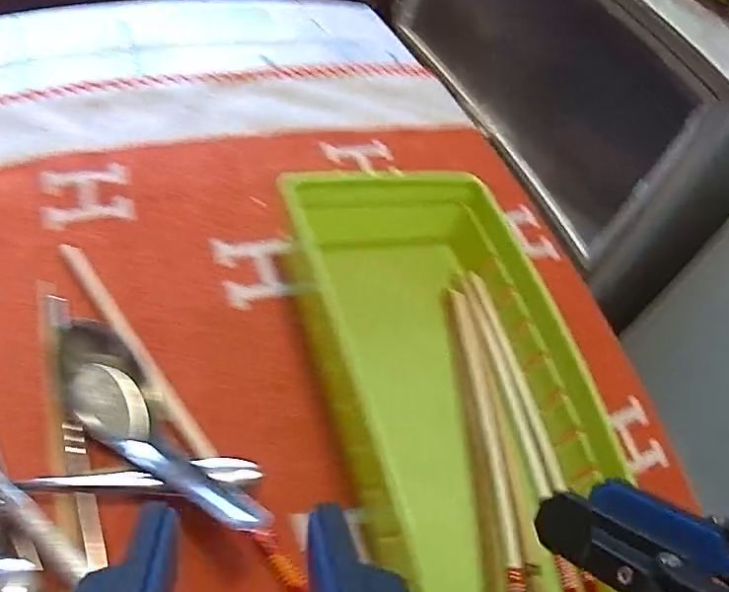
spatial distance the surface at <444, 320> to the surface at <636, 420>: 0.133 m
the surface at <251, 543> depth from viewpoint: 0.226 m
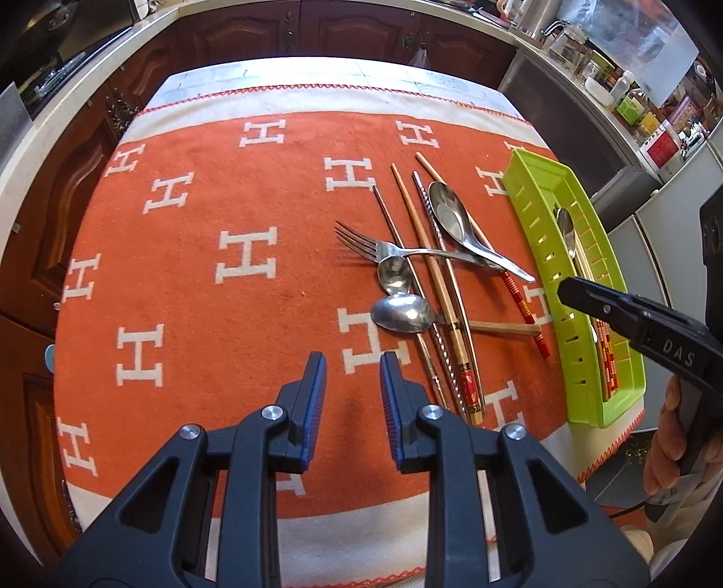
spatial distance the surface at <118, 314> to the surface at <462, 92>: 0.575 m
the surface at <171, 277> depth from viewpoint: 0.180 m
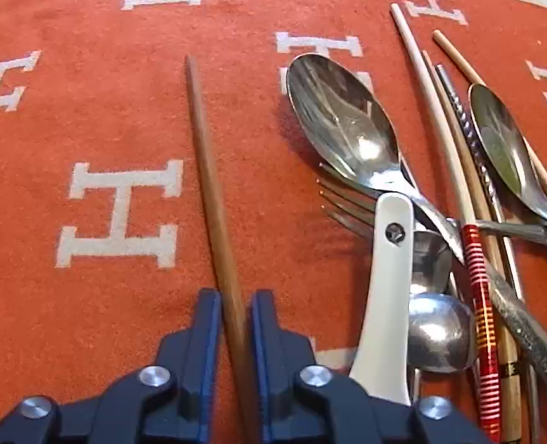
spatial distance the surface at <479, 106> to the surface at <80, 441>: 0.192 m
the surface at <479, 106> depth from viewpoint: 0.159 m
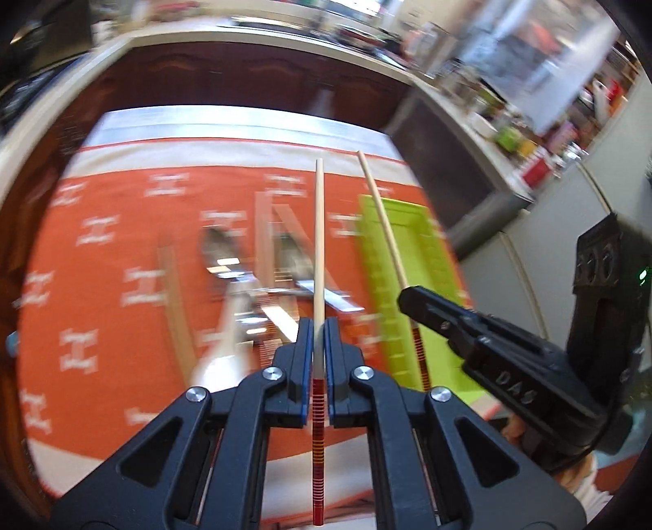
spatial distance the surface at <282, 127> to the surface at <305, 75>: 0.495 m
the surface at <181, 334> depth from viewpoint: 0.212 m
